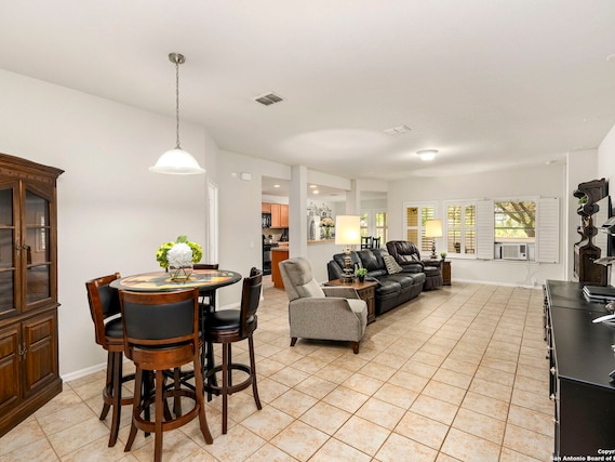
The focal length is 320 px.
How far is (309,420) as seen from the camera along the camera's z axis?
2.35m

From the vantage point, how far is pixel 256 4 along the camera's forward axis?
72.2 inches

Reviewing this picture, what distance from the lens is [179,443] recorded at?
209 centimetres

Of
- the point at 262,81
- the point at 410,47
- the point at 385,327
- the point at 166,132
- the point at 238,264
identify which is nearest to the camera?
the point at 410,47

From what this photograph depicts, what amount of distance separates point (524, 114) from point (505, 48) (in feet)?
5.87

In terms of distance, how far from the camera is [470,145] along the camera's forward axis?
205 inches

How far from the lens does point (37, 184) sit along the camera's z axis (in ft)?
8.22

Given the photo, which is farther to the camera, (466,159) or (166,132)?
(466,159)

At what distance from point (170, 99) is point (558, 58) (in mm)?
3340

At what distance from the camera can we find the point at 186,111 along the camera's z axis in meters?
3.54

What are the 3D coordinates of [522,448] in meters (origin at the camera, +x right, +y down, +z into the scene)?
(1.35, 1.37, 2.08)

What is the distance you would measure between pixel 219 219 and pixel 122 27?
337cm

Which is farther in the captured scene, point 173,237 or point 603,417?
point 173,237

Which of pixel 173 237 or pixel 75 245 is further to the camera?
pixel 173 237

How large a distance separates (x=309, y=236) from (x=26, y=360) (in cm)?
882

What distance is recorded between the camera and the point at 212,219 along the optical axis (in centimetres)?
506

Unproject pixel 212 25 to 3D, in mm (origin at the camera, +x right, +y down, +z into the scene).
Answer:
(-602, -1297, 2018)

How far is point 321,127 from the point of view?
4172 mm

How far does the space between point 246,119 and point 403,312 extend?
381cm

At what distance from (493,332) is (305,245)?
363 cm

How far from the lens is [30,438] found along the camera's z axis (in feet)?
6.95

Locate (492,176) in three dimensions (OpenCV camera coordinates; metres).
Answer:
(4.30, -1.26, 7.67)

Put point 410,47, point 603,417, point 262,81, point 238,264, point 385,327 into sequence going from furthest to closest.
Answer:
point 238,264 > point 385,327 > point 262,81 > point 410,47 > point 603,417
